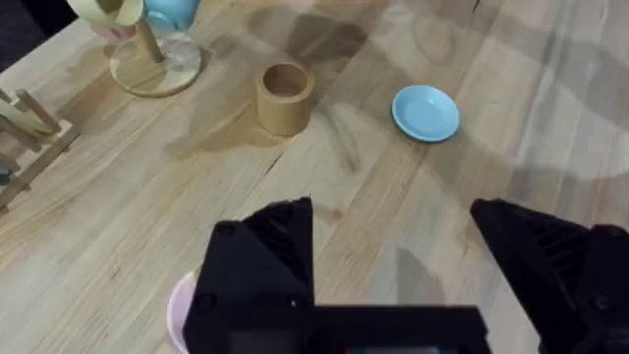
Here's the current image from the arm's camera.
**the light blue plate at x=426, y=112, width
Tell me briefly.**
Just about 0.081 metres.

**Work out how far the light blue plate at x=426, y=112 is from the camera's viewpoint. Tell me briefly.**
0.421 metres or so.

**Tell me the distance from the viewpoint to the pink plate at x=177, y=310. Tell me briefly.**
Estimated at 0.295 metres.

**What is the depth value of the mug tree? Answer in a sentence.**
It's roughly 0.386 metres from the lens.

